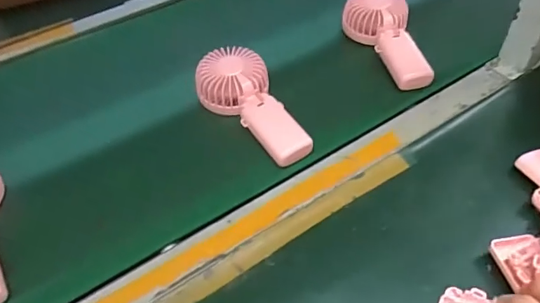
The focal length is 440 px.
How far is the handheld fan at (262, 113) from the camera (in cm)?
50.3
